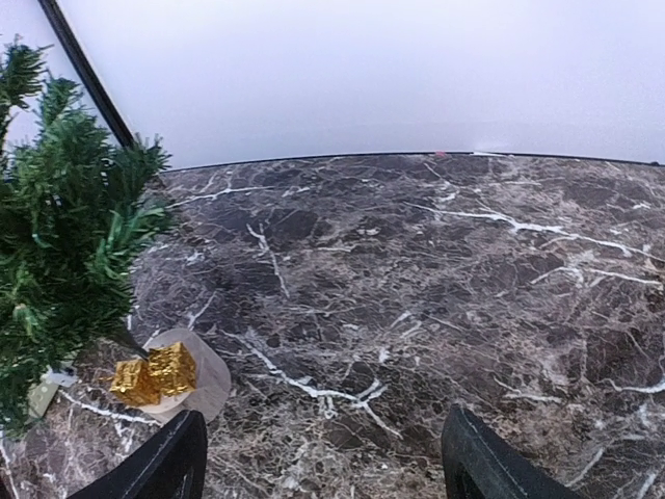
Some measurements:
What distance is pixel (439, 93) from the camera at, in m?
0.459

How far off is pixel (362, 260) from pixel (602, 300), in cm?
25.8

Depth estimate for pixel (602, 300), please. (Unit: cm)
26.0

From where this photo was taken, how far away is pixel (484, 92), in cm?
42.8

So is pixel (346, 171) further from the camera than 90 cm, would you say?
No.

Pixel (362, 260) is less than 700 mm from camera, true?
Yes.

